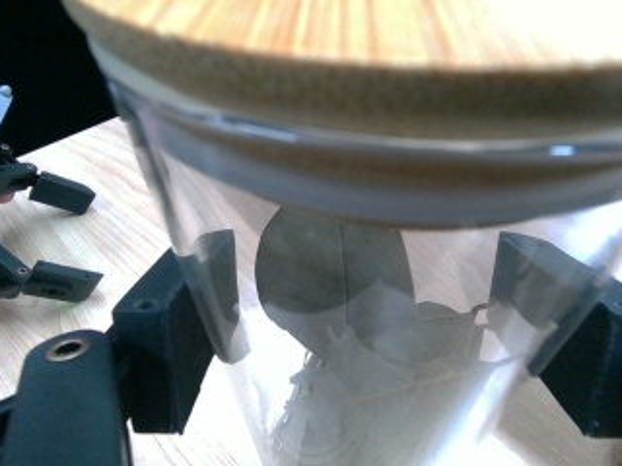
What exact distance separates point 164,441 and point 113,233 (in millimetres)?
175

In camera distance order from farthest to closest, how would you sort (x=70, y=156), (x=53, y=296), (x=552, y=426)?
(x=70, y=156) > (x=53, y=296) > (x=552, y=426)

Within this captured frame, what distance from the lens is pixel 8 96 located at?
257mm

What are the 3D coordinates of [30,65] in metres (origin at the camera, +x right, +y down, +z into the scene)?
(-0.684, -0.410, 1.046)

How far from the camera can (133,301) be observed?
0.244 ft

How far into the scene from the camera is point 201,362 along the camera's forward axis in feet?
0.28

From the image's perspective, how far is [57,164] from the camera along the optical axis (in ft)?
1.31

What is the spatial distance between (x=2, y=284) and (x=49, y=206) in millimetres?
137

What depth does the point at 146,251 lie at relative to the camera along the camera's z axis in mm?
324

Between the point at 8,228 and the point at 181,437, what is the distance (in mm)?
236

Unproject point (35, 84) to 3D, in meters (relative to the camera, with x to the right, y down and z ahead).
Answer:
(-0.693, -0.376, 1.083)

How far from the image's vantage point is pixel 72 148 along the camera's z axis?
0.42 meters

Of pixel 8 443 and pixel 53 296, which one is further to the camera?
pixel 53 296

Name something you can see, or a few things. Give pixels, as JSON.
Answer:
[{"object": "jar", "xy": [420, 292]}]

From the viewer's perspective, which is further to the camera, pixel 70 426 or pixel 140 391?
pixel 140 391

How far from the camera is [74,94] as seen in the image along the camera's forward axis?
45.67 inches

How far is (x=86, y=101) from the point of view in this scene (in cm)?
119.6

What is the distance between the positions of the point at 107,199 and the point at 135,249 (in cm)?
7.0
